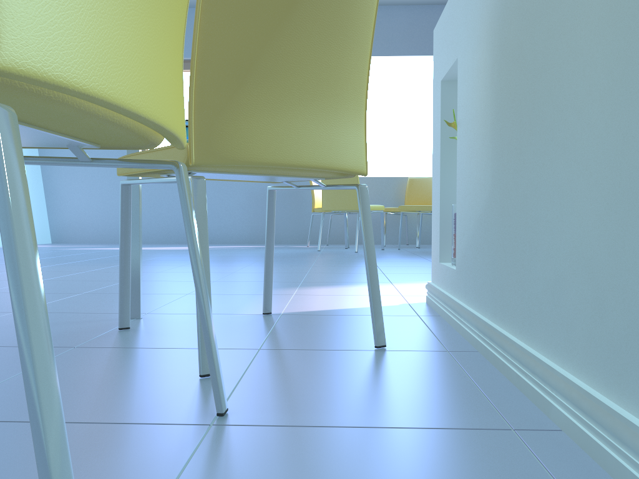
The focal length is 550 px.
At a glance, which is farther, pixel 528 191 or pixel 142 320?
pixel 142 320

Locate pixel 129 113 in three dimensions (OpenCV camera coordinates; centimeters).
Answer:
(-17, -11, 48)

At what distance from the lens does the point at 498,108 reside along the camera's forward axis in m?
0.95

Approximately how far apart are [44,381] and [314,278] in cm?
202

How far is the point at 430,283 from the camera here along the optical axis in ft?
5.26

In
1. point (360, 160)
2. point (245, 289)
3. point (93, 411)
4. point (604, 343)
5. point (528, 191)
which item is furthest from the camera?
point (245, 289)

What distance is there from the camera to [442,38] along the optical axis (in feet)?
4.85

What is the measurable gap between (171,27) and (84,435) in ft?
1.51

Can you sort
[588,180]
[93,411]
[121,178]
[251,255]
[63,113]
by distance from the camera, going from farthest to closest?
1. [121,178]
2. [251,255]
3. [93,411]
4. [588,180]
5. [63,113]

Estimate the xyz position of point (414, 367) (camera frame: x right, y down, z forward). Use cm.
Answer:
(16, 21, 92)

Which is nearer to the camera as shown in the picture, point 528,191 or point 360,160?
point 528,191

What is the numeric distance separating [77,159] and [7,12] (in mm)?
358

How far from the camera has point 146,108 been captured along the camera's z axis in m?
0.51

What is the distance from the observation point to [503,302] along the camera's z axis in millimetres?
917

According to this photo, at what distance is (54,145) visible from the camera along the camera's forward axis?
2.11 feet

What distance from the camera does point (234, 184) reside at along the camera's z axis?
5898 millimetres

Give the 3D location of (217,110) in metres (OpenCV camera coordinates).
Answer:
(-0.17, -0.21, 0.90)

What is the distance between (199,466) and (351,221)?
17.6 feet

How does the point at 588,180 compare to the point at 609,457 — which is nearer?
the point at 609,457

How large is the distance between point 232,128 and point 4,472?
57 cm

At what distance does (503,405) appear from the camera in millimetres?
727

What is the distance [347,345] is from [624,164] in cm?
66

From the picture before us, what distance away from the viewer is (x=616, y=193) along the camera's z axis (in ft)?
1.78
